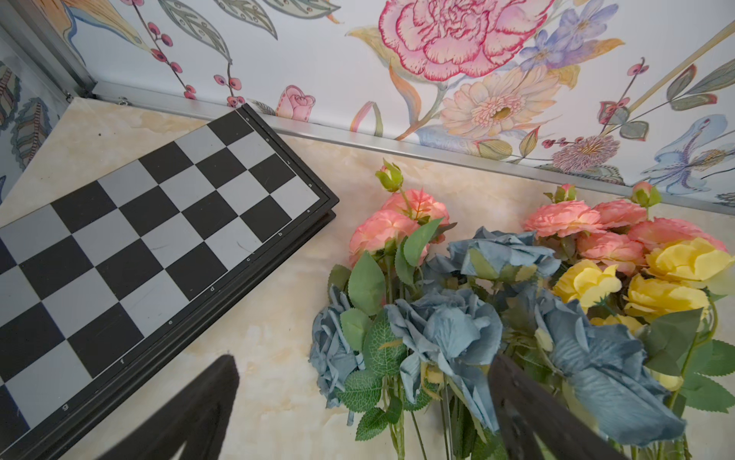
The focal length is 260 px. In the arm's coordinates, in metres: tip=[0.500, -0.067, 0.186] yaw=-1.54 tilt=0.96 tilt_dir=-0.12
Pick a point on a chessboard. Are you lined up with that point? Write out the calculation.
Chessboard: pixel (159, 239)
Where the gripper would land if lowered vertically: (334, 367)
Gap right in the image ≈ -0.154 m
Gap up in the image ≈ 0.094 m
Image right, in the arm's axes = (cos(yaw), sin(yaw)) = (cos(-1.54), sin(-1.54)) = (0.031, -1.000)
Image up, in the arm's axes = (-sin(yaw), cos(yaw)) = (1.000, 0.031)
Move = gap right * image right + gap up * image up = -0.154 * (0.031, -1.000) + 0.094 * (1.000, 0.031) = (0.089, 0.157) m
Goal = tip + move = (0.500, -0.067) + (0.089, 0.157) = (0.589, 0.090) m
Length of the move = sqrt(0.089^2 + 0.157^2) = 0.180 m
Lined up (within 0.02 m)? 0.180 >= 0.02, so no
